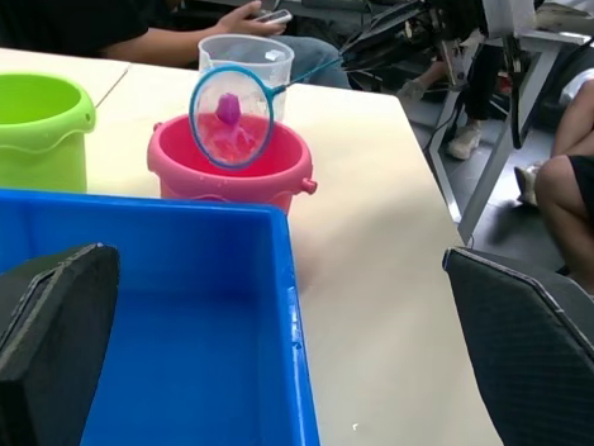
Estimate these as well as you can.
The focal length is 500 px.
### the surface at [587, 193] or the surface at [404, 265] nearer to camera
surface at [404, 265]

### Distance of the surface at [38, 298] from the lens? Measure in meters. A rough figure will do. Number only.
0.07

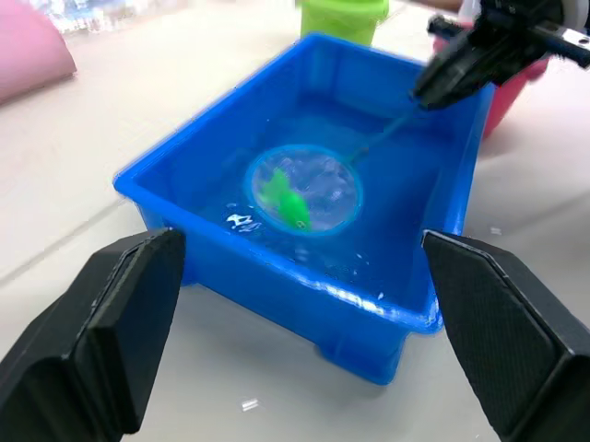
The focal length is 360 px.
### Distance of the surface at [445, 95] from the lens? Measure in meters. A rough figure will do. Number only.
0.23

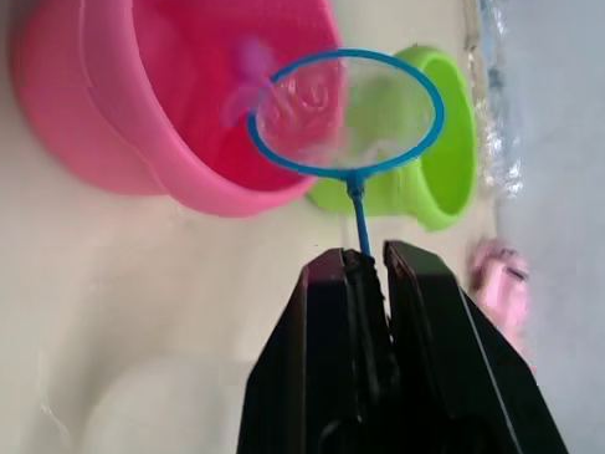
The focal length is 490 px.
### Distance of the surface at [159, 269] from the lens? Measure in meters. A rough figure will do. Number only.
0.26

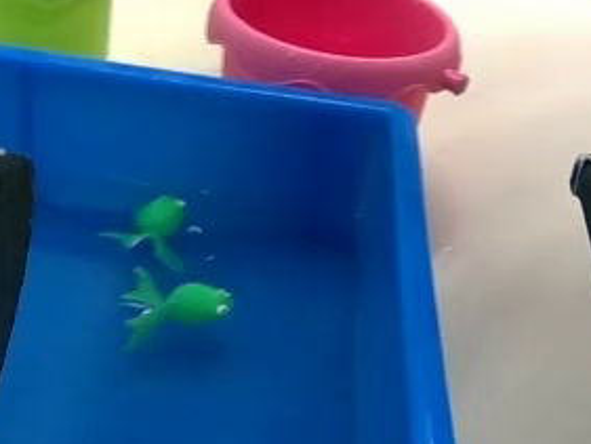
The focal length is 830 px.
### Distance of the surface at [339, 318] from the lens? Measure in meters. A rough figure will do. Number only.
0.31

